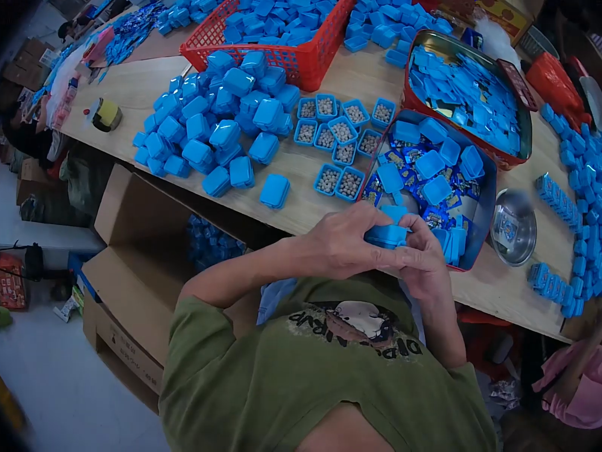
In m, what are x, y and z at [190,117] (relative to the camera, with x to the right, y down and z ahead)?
(-0.234, -0.229, 0.410)

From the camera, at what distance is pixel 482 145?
0.34m

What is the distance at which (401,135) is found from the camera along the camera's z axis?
1.344 feet

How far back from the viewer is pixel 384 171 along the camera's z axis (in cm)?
41.6

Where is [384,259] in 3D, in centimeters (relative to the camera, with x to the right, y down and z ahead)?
(8.6, 3.4, 22.3)

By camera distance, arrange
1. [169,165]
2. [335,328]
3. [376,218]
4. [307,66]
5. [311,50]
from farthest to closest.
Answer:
[169,165] > [307,66] > [311,50] > [335,328] > [376,218]

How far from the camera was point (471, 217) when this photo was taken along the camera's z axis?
38.8 centimetres

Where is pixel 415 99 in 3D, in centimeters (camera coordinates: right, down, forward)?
(22.1, -25.0, 36.3)

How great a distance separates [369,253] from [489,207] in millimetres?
338

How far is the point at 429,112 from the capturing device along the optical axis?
14.13 inches

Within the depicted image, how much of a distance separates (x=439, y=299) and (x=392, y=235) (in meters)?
0.11

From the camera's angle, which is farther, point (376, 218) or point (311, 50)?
point (311, 50)

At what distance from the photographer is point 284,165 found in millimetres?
453

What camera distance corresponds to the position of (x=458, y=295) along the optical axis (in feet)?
1.22

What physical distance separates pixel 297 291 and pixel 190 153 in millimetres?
342

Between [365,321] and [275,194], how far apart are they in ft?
0.86

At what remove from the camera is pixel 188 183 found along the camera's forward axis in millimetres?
473

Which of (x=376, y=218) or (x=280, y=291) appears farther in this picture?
(x=280, y=291)

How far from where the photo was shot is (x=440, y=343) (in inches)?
10.80

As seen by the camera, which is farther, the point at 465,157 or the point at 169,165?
the point at 169,165

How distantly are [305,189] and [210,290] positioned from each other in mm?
256

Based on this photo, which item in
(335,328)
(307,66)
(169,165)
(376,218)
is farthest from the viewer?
(169,165)

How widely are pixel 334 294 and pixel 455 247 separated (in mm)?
241
